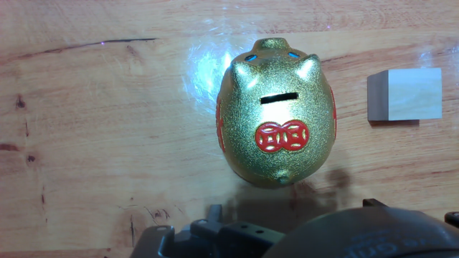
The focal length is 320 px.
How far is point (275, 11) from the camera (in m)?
0.418
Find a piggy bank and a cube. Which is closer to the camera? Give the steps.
Piggy bank: pixel (276, 122), depth ≈ 30.3 cm
Cube: pixel (405, 94), depth ≈ 36.5 cm
Compare the depths: 30.3 < 36.5
Closer: piggy bank
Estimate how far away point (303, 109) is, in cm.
30.7
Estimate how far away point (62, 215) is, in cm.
43.8
